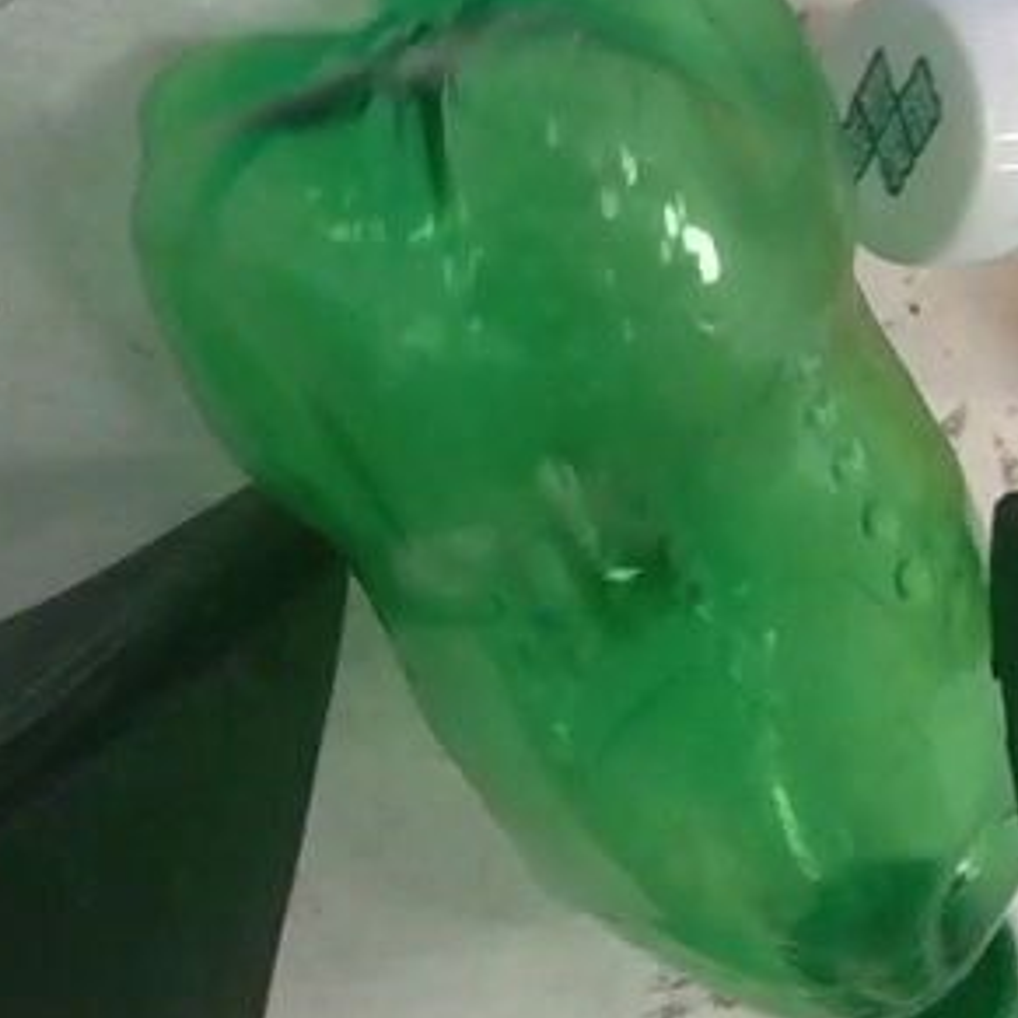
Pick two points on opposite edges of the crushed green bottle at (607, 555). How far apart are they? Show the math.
True span ≈ 5.2 cm
Endpoints: (393, 645), (935, 419)
Apparent span = √((935 - 393)² + (645 - 419)²) = 587 px
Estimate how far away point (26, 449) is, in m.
0.15
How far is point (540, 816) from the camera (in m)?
0.13
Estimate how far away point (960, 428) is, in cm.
21.7
